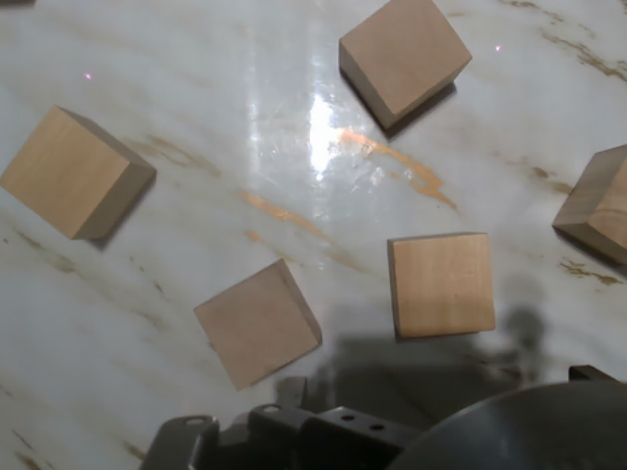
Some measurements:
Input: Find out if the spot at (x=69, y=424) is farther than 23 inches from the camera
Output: nope
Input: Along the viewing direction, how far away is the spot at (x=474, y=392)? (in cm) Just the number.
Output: 42.5
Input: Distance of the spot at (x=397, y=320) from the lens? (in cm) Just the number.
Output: 37.6
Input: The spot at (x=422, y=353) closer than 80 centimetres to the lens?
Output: yep
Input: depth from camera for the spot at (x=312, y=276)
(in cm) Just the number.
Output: 42.7
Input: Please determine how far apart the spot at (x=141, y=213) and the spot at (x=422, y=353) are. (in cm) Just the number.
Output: 22.3
